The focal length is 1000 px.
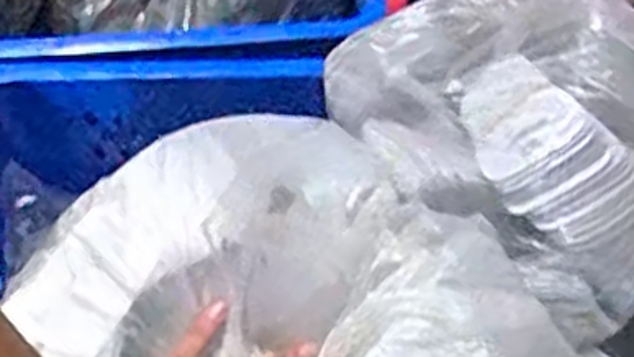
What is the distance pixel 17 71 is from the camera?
2.777ft

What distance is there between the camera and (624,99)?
578mm

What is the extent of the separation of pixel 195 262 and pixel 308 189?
8.5 cm

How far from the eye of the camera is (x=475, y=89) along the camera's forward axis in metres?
0.626

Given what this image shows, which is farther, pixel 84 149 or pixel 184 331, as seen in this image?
pixel 84 149

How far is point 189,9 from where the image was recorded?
40.97 inches

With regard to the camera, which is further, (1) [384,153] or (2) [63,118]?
(2) [63,118]

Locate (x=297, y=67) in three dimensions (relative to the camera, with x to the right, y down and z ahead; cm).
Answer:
(-1.6, -9.0, 81.2)

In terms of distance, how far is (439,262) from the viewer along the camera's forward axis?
0.521 m

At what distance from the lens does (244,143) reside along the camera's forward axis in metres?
0.624

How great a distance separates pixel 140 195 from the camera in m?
0.581

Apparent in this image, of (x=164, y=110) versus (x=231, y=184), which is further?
(x=164, y=110)

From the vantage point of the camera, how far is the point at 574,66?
23.51 inches

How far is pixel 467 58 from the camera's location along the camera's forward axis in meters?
0.650

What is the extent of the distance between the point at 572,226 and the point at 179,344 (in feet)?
0.758

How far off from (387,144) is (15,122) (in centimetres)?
36.2

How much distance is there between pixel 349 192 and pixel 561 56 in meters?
0.154

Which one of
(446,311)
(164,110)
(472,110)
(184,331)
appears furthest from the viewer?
(164,110)

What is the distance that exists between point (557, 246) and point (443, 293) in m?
0.105

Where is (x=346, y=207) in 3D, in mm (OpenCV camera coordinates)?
(18, 17, 606)

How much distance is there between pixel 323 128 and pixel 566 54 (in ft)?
0.553

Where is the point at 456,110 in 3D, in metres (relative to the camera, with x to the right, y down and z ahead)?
(0.088, -0.043, 0.627)

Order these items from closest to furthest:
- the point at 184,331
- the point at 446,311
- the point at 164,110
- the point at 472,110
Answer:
the point at 446,311 < the point at 184,331 < the point at 472,110 < the point at 164,110
